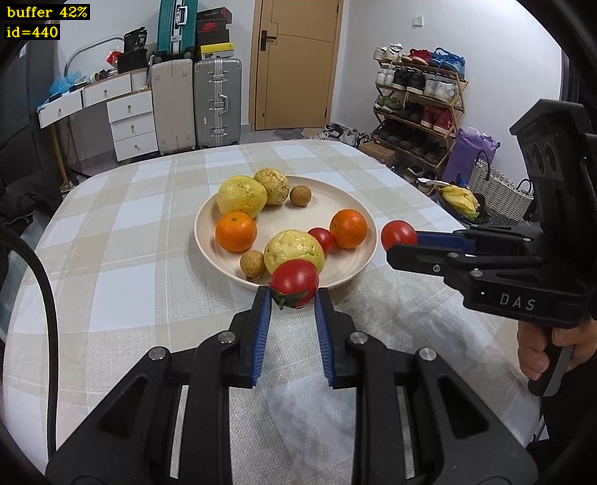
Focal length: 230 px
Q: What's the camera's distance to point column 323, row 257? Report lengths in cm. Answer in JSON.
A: {"result_cm": 21.1}
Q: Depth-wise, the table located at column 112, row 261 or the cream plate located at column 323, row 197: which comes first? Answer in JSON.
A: {"result": "table"}
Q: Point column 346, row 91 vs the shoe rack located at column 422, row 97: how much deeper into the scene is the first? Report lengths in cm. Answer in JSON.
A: {"result_cm": 98.6}
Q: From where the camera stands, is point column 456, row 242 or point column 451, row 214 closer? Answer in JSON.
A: {"result": "point column 456, row 242"}
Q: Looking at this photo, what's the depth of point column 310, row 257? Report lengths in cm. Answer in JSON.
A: {"result_cm": 19.9}
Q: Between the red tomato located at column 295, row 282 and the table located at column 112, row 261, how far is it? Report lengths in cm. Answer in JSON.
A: {"result_cm": 25.9}
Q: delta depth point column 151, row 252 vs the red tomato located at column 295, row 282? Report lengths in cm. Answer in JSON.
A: {"result_cm": 13.8}
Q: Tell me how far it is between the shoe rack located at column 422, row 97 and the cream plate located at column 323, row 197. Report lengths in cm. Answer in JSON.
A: {"result_cm": 157.9}
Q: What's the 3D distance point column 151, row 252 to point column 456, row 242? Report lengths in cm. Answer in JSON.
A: {"result_cm": 31.3}
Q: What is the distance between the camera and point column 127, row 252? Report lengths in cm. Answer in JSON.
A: {"result_cm": 24.1}
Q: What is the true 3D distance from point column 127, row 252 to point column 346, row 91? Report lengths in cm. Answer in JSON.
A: {"result_cm": 273.8}
